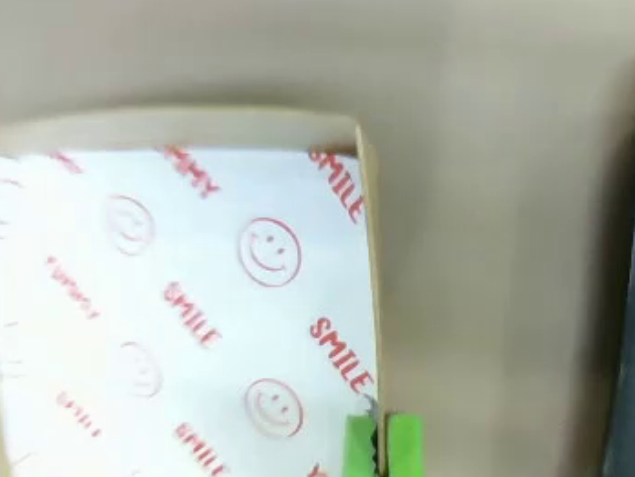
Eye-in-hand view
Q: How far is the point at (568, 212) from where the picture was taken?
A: 25.0 cm
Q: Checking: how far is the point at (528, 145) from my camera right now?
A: 24.8 cm
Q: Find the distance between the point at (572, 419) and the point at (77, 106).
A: 24.8 cm
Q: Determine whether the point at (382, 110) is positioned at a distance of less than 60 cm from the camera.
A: Yep
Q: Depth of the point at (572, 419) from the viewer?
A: 26.2 cm
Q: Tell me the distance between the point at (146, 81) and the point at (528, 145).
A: 15.4 cm
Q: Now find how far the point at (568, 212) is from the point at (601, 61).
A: 6.3 cm
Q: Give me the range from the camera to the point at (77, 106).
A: 26.1 cm
